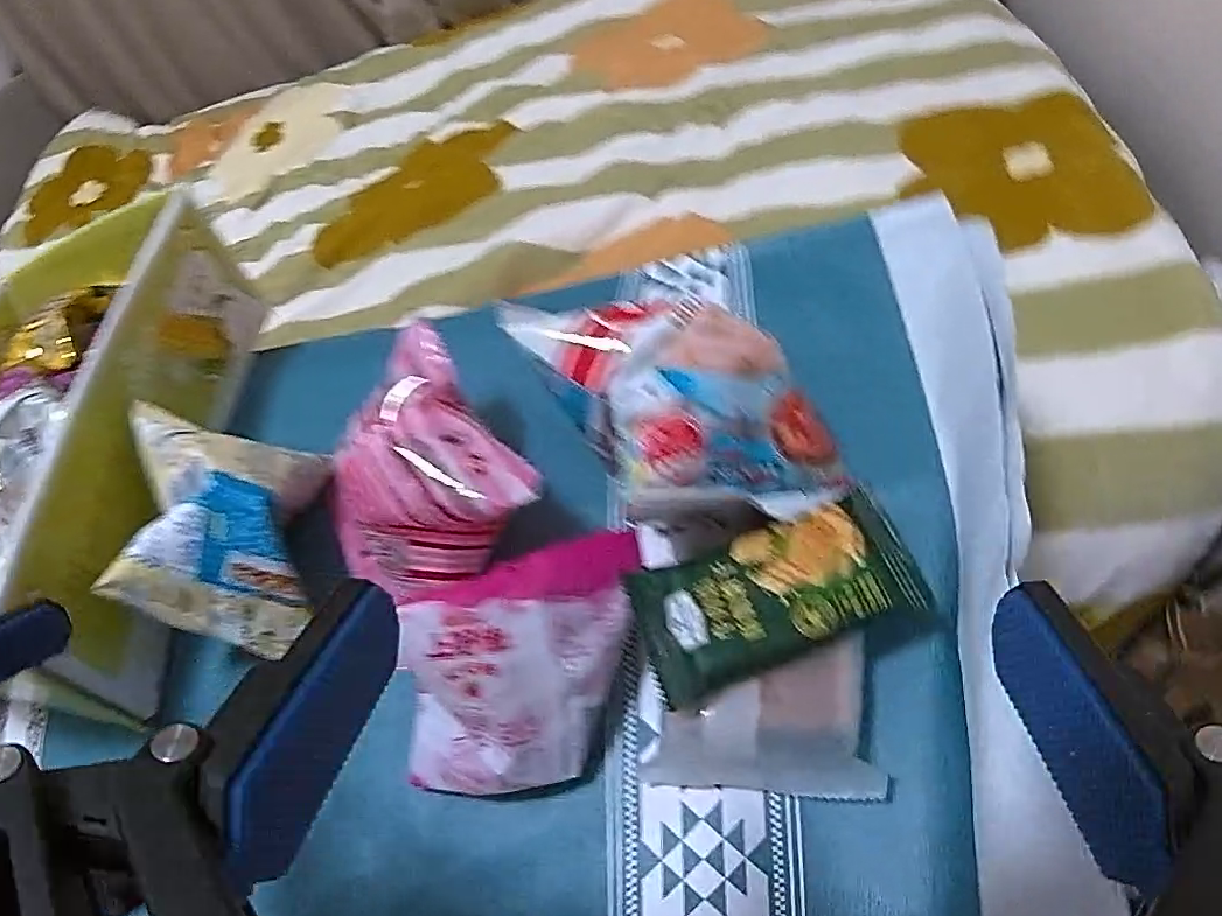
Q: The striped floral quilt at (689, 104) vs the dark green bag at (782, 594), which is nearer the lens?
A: The nearer one is the dark green bag.
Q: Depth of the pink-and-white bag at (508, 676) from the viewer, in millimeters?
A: Estimated at 219 mm.
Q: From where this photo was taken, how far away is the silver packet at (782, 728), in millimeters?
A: 219 mm, roughly.
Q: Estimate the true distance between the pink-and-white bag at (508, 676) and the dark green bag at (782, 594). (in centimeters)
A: Approximately 9.5 cm.
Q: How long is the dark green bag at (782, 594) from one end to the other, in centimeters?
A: I make the dark green bag at (782, 594) about 9.4 cm.
